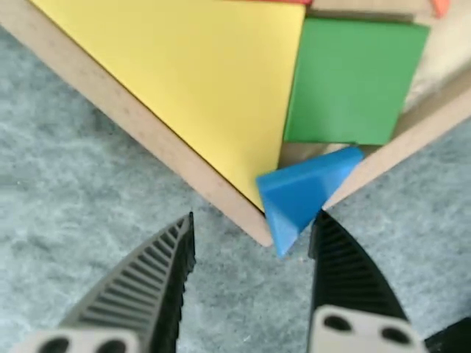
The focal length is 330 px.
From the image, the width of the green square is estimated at 35 mm.
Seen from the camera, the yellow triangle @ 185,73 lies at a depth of 94 mm.
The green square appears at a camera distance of 96 mm.
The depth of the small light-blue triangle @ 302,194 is 109 mm.
